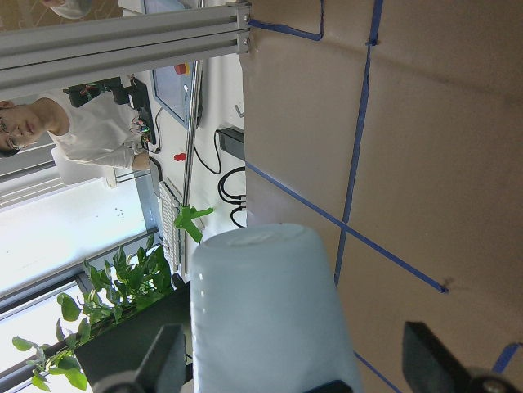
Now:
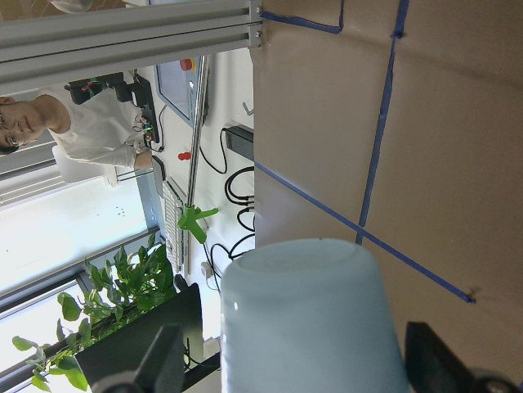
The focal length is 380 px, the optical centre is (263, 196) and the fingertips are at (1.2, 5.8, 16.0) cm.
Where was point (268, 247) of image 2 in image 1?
[234, 234]
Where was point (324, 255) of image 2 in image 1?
[276, 235]
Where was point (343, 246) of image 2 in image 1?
[295, 227]
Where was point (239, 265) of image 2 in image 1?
[206, 245]
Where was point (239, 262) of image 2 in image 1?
[206, 242]
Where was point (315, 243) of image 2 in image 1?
[274, 227]
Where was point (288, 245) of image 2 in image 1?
[251, 232]
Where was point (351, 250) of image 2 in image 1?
[300, 230]
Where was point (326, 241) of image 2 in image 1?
[284, 225]
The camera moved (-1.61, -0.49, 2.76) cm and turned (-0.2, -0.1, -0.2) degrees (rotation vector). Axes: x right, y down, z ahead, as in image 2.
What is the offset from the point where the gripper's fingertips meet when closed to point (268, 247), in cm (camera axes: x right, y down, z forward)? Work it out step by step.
In image 1: (234, 234)
Lens distortion: small
Without the rotation = (234, 234) rotated by (0.2, 0.1, 0.2) degrees = (235, 233)
Disparity in x = 235 - 268 = -33 px
Pixels from centre = 235 - 263 = -28 px
Depth = (focal length * move right - pixels from centre * move ahead) / disparity = (380 * (-1.61) - (-28) * 2.76) / (-33) = (-611.8 - (-77.28)) / (-33) = -534.52 / (-33) = 16.2 cm
Right of the camera = (x - centre x) * depth / focal length = (268 - 263) * 16.2 / 380 = 0.2 cm
Down from the camera = (y - centre y) * depth / focal length = (247 - 196) * 16.2 / 380 = 2.2 cm
From the fingertips = (right, down, depth) - fingertips = (0.2, 2.2, 16.2) - (1.2, 5.8, 16.0) = (-1.0, -3.6, 0.2) cm
If I closed now, would that point be between the fingertips? no
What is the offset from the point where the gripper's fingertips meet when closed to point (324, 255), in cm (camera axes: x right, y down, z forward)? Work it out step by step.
In image 1: (276, 235)
Lens distortion: small
Without the rotation = (276, 235) rotated by (0.2, 0.1, 0.2) degrees = (277, 234)
Disparity in x = 277 - 324 = -47 px
Pixels from centre = 277 - 263 = 14 px
Depth = (focal length * move right - pixels from centre * move ahead) / disparity = (380 * (-1.61) - 14 * 2.76) / (-47) = (-611.8 - 38.64) / (-47) = -650.44 / (-47) = 13.8 cm
Right of the camera = (x - centre x) * depth / focal length = (324 - 263) * 13.8 / 380 = 2.2 cm
Down from the camera = (y - centre y) * depth / focal length = (255 - 196) * 13.8 / 380 = 2.1 cm
From the fingertips = (right, down, depth) - fingertips = (2.2, 2.1, 13.8) - (1.2, 5.8, 16.0) = (1.0, -3.7, -2.2) cm
If I closed now, would that point be between the fingertips? no
